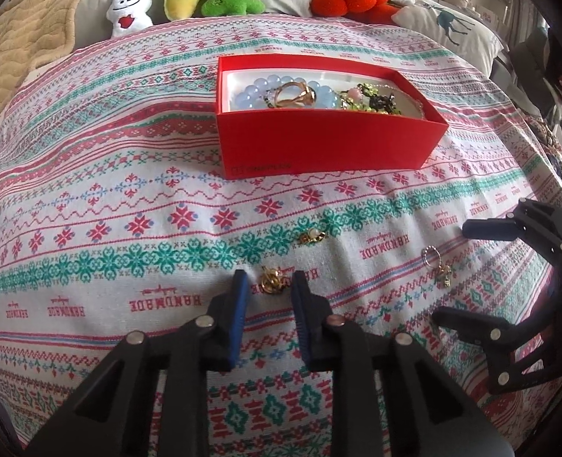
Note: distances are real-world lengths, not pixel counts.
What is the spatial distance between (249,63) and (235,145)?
93 millimetres

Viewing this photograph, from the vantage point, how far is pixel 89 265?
0.310 ft

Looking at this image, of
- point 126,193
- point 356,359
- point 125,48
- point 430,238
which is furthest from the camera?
point 125,48

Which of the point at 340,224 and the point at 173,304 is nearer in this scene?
the point at 173,304

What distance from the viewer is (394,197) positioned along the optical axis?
0.158 m

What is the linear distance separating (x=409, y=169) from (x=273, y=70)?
0.149 metres

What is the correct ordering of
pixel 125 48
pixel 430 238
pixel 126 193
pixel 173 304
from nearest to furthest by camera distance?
1. pixel 173 304
2. pixel 126 193
3. pixel 430 238
4. pixel 125 48

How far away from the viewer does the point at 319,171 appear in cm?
16.6

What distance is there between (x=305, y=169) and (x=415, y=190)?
0.094 metres

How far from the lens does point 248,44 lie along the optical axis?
25.7cm

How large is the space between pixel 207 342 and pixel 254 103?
0.476 ft

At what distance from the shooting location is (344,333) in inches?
2.84

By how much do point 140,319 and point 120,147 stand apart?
13.2cm

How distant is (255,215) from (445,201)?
0.534 ft

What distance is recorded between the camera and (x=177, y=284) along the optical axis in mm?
106

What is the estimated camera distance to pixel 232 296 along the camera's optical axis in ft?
0.305

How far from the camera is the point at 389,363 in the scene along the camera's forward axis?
0.065 m

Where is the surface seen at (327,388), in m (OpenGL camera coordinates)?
(0.025, -0.080, -0.093)

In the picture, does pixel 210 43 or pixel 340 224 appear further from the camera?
pixel 210 43

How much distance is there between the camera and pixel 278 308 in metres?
0.115

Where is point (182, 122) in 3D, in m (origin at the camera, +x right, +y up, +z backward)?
(-0.085, 0.091, -0.170)

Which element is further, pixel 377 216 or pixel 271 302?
pixel 377 216

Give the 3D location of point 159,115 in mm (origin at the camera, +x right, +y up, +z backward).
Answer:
(-108, 101, -166)
